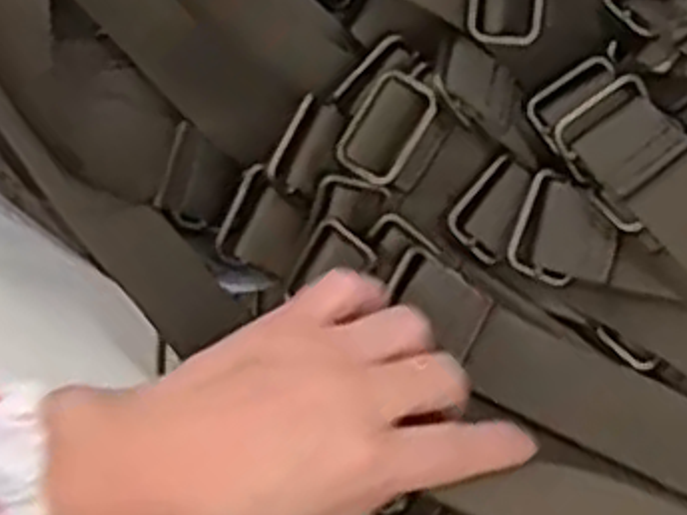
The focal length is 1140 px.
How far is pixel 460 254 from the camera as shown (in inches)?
18.17

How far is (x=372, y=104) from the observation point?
45.2 centimetres

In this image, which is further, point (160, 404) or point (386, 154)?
point (386, 154)

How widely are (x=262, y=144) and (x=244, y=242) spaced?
4.1 cm

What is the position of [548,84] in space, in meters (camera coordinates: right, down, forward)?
(0.085, -0.072, 0.466)

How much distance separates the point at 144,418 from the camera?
1.169ft

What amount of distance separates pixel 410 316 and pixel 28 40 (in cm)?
17.3

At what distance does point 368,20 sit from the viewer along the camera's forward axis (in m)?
0.466

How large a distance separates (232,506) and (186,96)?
176mm

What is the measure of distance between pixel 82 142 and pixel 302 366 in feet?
0.451

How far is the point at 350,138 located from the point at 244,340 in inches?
4.32

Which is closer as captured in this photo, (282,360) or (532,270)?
(282,360)

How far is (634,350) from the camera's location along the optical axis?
17.54 inches

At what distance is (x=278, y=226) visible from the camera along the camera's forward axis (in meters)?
0.472

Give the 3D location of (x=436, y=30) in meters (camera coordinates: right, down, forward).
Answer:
(0.038, -0.092, 0.455)

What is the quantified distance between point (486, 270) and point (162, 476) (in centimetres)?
17.4

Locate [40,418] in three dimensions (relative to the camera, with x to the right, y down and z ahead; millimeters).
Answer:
(-88, 47, 345)

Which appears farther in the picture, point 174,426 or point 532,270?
point 532,270

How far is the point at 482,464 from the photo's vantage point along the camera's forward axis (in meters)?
0.385

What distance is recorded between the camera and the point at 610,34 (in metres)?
0.464

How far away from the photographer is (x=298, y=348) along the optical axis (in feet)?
1.232
